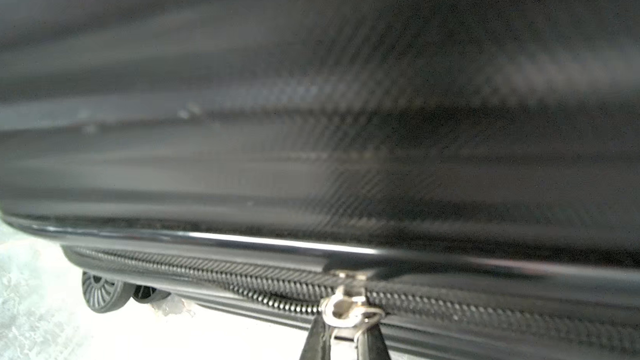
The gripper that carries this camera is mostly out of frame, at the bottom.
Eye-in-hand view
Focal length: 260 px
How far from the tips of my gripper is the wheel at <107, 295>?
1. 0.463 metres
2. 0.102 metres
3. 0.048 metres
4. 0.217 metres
4. 0.217 metres
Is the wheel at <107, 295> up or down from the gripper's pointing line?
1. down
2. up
1. down
